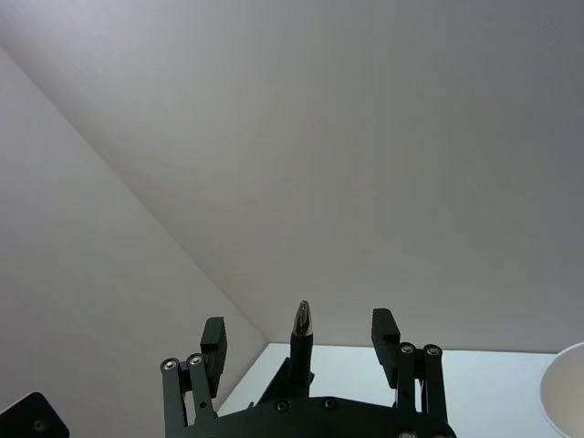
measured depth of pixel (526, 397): 15.7 in
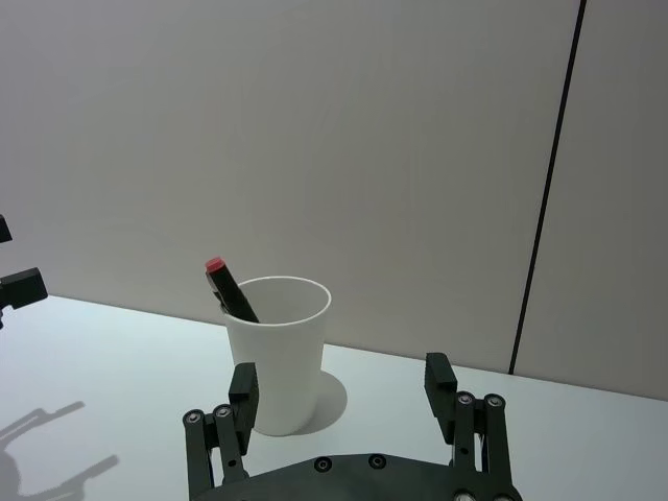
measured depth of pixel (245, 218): 18.1 in
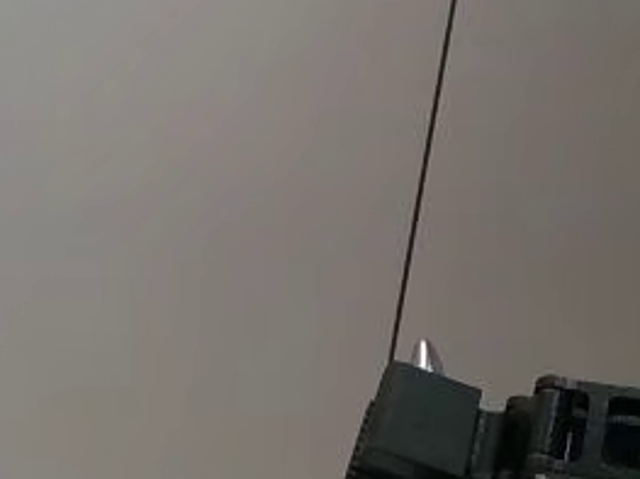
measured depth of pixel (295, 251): 19.7 in
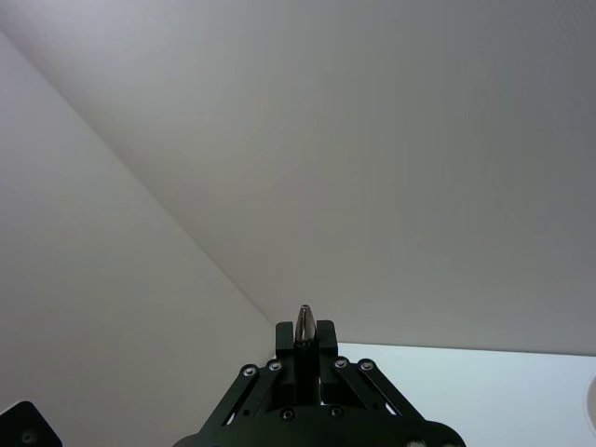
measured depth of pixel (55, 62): 25.8 in
